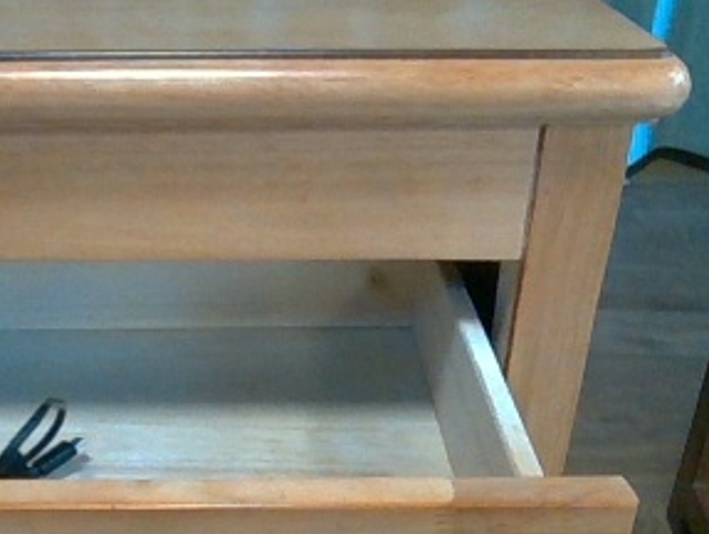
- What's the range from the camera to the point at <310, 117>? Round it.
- 39 cm
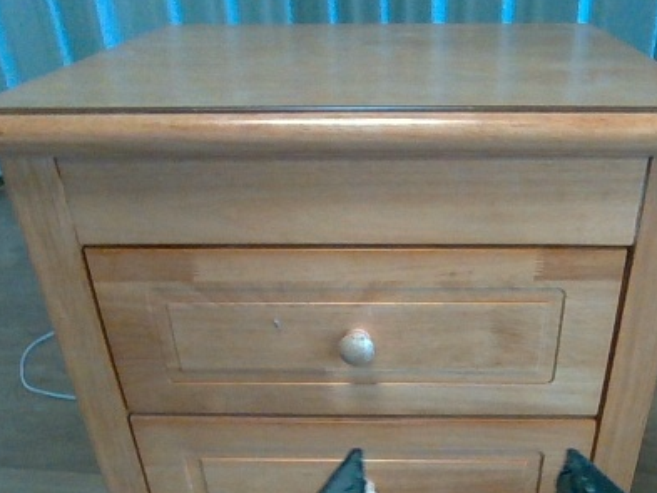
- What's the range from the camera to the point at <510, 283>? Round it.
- 45 cm
